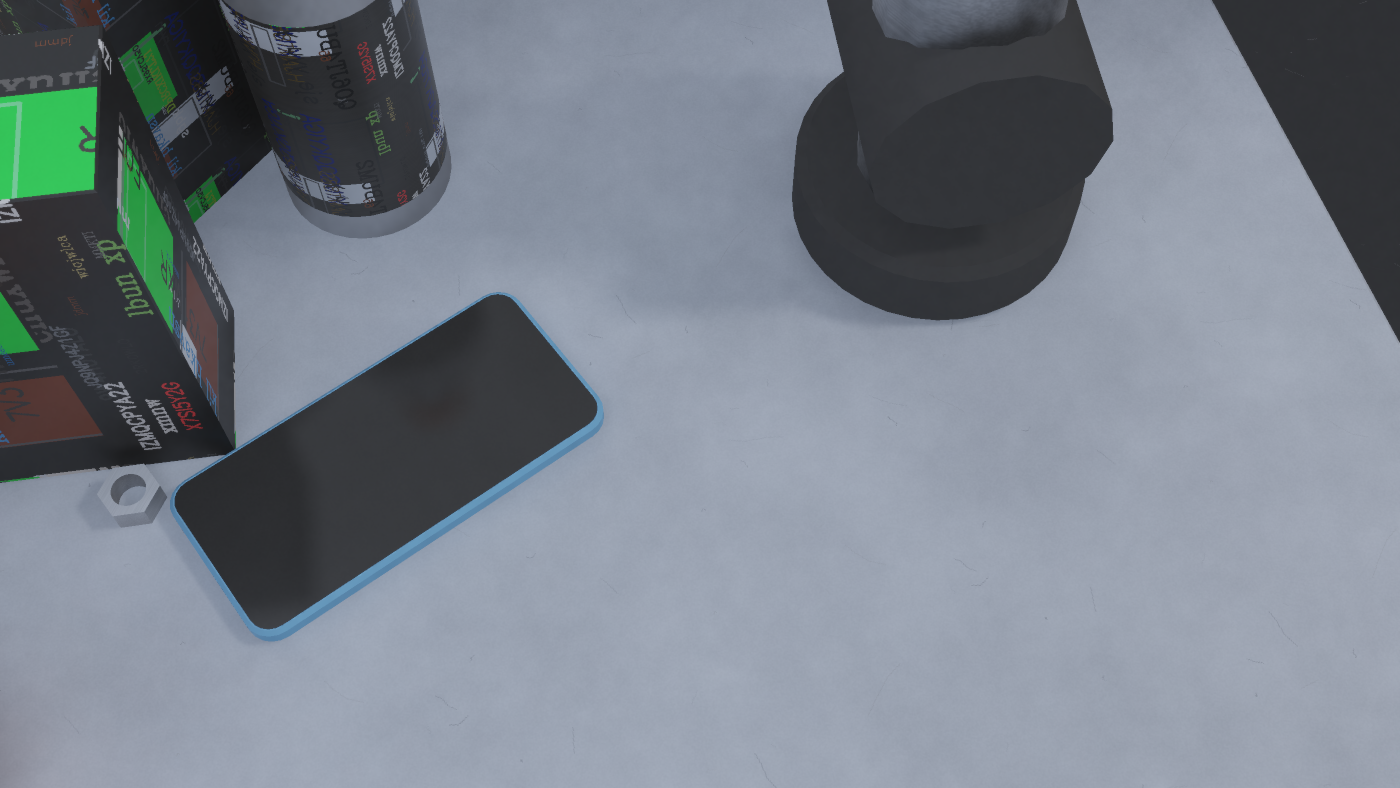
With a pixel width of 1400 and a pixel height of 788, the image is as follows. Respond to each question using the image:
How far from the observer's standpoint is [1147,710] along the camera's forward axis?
0.58 metres

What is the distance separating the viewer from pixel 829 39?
72.5cm

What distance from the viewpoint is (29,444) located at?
0.60m

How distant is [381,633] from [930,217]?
0.24 metres

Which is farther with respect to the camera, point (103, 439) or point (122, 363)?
point (103, 439)

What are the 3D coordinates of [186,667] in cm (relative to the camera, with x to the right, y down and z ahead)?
(-17.7, 9.4, 59.3)

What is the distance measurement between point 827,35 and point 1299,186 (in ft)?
0.66

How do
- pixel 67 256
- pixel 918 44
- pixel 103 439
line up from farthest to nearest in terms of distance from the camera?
pixel 103 439 > pixel 918 44 > pixel 67 256

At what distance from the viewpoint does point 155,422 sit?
603mm

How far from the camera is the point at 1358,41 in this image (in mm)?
1778

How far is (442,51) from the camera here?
72.2cm

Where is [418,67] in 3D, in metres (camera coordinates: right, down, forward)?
(-0.102, -0.118, 0.621)

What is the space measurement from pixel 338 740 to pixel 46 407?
0.15 metres

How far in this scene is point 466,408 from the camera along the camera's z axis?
0.63 meters

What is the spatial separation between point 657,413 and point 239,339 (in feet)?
0.53

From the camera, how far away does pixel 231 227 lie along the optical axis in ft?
2.23

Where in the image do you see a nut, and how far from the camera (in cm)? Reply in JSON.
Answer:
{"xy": [125, 482], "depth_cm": 62.1}

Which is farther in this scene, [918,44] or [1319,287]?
[1319,287]
